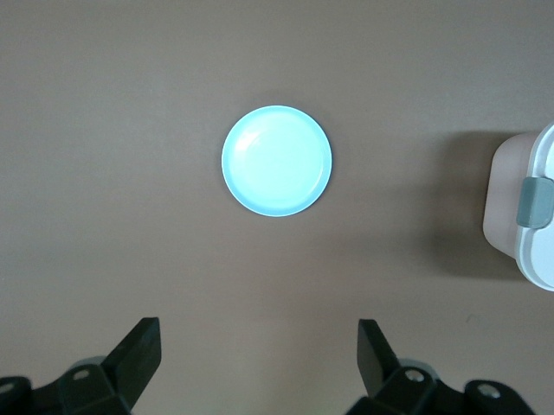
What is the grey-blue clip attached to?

The pale container

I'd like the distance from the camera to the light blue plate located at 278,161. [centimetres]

57.6

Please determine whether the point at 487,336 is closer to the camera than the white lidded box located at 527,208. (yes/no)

no

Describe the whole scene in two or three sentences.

A plain greyish-beige surface is seen from above, with a round light blue object lying on it. A pale container with a grey-blue clip is partly visible at the right edge. Two black gripper fingers reach in from the bottom of the photo.

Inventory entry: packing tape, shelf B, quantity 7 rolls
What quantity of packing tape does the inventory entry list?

The entry lists 7 rolls of packing tape.

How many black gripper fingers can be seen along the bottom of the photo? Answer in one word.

Two

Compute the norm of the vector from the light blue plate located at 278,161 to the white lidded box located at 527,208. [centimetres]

36.3

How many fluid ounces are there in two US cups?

16 fluid ounces

